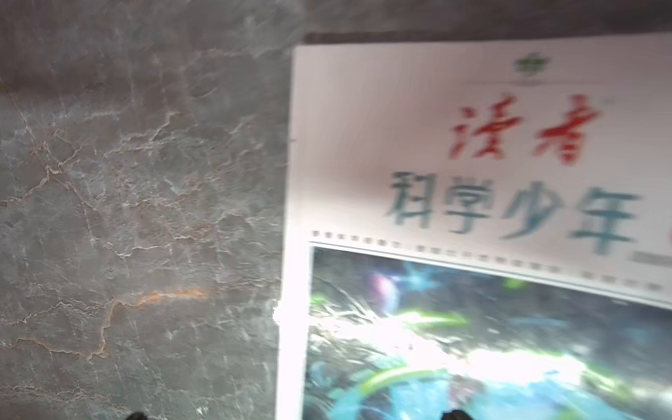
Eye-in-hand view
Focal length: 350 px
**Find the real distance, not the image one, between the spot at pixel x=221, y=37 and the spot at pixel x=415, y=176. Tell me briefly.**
Roughly 11.6 centimetres.

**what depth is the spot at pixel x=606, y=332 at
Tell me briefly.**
About 15.6 centimetres.

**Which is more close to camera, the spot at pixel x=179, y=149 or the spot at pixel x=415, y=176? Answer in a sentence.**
Pretty sure it's the spot at pixel x=415, y=176.

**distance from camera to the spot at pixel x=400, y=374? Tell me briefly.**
Roughly 17.8 centimetres.

